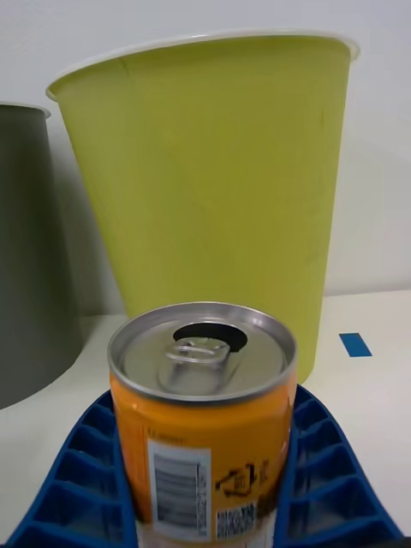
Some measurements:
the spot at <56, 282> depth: 300 mm
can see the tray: No
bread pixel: Bread not found
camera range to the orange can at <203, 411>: 81 mm
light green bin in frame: Yes
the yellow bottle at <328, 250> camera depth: Yellow bottle not visible
